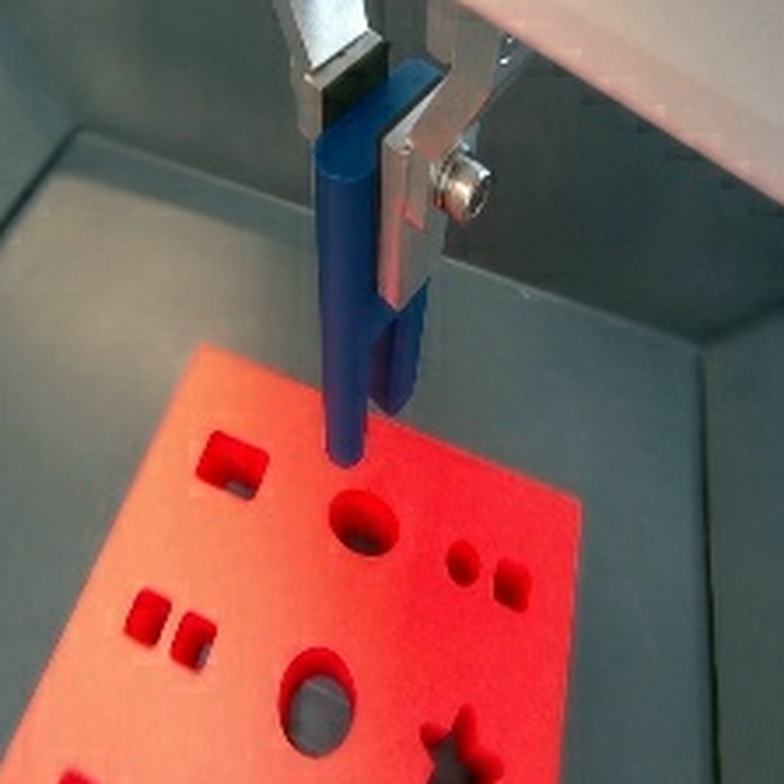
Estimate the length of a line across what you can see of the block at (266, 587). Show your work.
Physical size ≈ 24.0 cm
Opposite edges: (92, 575), (573, 610)
Size in the image = √((573 − 92)² + (610 − 575)²) = 482 px
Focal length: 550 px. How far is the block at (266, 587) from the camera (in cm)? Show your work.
Distance from the camera = focal length × physical size / size in the image = 550 × 24.0 / 482 = 27.4 cm
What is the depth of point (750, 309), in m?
0.375
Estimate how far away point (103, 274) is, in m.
0.417
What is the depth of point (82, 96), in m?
0.464
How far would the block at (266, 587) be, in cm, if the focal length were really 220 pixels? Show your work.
Distance from the camera = focal length × physical size / size in the image = 220 × 24.0 / 482 = 11.0 cm
